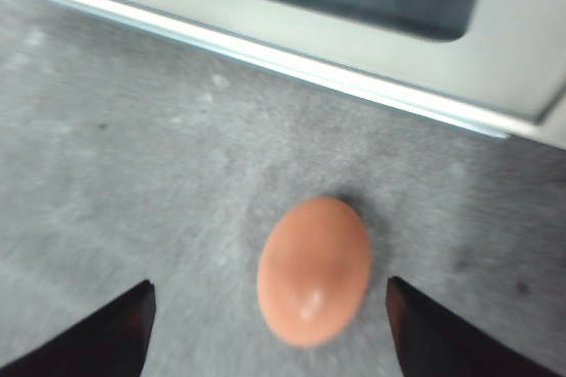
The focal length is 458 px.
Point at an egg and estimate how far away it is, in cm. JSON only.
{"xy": [313, 270], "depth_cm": 17.1}
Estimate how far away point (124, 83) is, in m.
0.255
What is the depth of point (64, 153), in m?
0.251
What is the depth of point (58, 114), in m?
0.258
